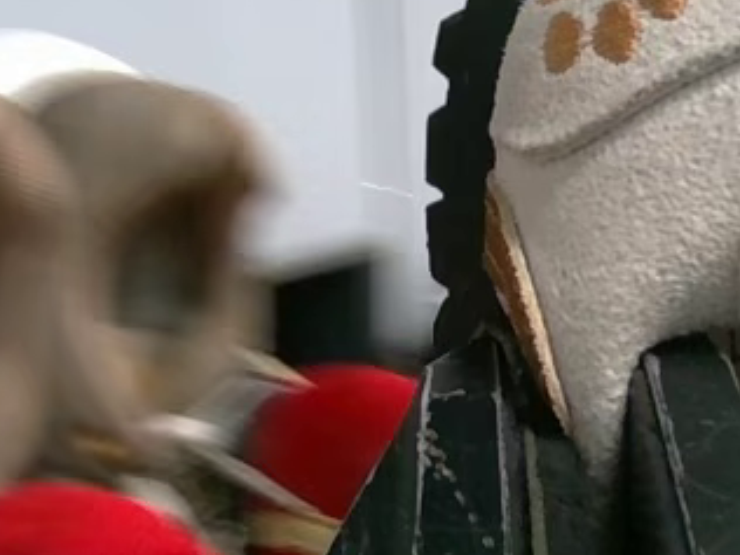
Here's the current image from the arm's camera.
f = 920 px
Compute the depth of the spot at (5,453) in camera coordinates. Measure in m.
0.221
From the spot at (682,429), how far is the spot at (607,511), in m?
0.010
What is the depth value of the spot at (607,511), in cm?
7.2
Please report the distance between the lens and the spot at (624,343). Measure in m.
0.075
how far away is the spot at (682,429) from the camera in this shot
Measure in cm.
6.7
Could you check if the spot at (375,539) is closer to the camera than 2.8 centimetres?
No
